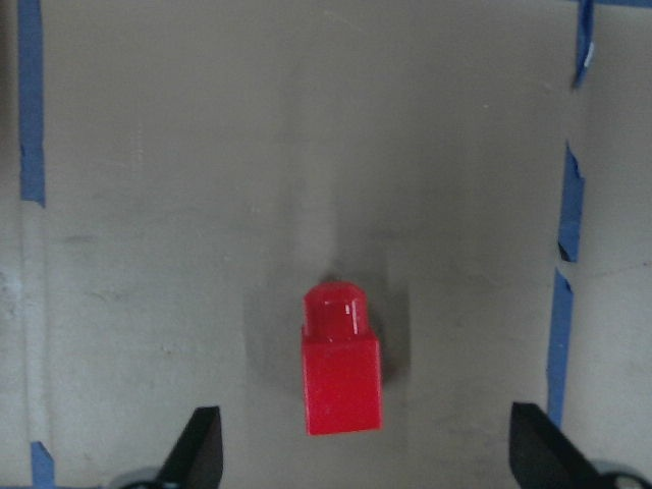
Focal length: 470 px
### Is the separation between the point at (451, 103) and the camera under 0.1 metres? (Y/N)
N

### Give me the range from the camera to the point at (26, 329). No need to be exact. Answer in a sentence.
From the viewpoint of this photo, the point at (26, 329) is 0.21 metres away.

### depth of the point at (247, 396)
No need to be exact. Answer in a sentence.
The depth of the point at (247, 396) is 0.22 metres.

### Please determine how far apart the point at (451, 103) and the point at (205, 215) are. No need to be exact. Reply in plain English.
Straight-line distance, the point at (451, 103) to the point at (205, 215): 0.12 metres.

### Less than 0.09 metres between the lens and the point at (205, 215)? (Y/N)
N

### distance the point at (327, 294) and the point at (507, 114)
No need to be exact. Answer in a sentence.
The straight-line distance between the point at (327, 294) and the point at (507, 114) is 0.11 metres.

